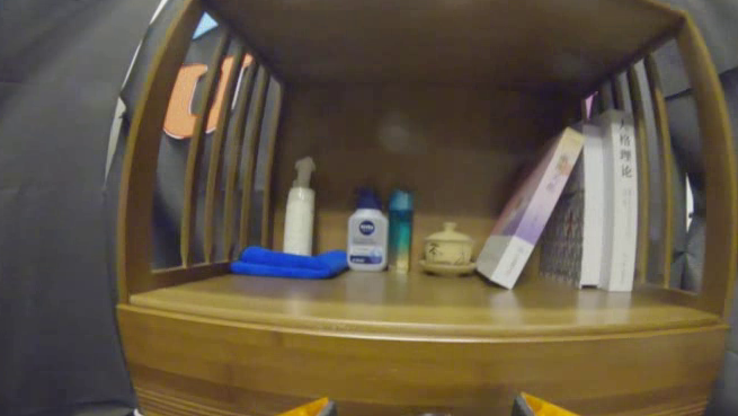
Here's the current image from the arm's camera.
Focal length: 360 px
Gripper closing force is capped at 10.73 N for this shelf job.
> From this vantage point, how far off is the white spray bottle at <300, 209>? Use cm.
approx. 60 cm
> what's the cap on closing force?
The closing force is capped at 10.73 N.
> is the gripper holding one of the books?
No, the books are all resting on the shelf.
> The surface at <230, 318> and the folded blue cloth at <289, 263>: which one is nearer to the camera?
the surface at <230, 318>
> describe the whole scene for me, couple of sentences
The view faces an open wooden shelf with slatted sides and dark fabric hanging around it. From left to right it holds a white pump bottle with a blue cloth in front, two more bottles, a cream lidded cup on a saucer, and several books at the right end. Two orange tips poke in at the bottom of the frame.
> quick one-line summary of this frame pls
A wooden shelf unit holds a row of household items, including bottles, a cloth, a lidded cup and some books, with orange gripper tips at the bottom edge.
